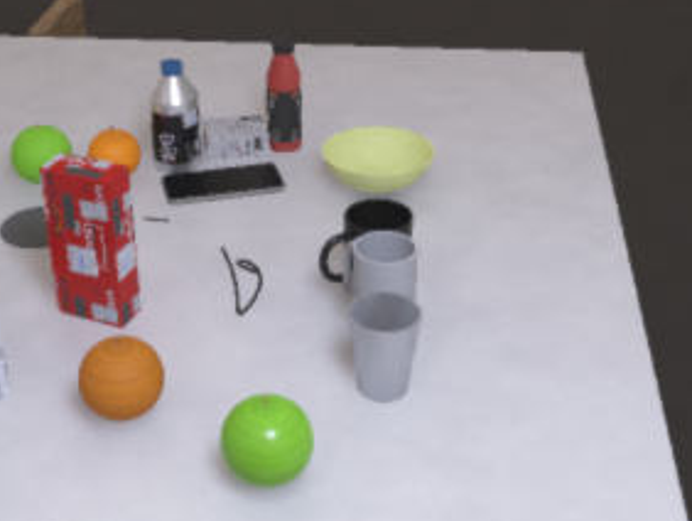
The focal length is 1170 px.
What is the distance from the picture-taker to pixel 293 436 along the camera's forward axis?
101.9cm

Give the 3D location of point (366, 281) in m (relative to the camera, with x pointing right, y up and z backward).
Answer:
(0.020, -0.021, -1.181)

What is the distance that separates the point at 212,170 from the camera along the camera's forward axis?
155.9cm

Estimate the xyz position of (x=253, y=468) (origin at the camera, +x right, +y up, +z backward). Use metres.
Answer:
(-0.080, -0.178, -1.015)

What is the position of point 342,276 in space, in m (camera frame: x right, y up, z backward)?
(-0.005, -0.017, -1.310)

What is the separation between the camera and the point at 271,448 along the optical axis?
1010 mm

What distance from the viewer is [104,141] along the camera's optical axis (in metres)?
1.51

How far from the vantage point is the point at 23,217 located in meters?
1.46

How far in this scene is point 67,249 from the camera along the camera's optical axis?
48.46 inches

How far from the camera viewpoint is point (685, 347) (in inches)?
95.41

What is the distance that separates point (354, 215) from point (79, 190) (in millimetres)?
317

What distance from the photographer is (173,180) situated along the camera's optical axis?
153.5 centimetres

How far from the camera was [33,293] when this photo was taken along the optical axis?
1.31 metres
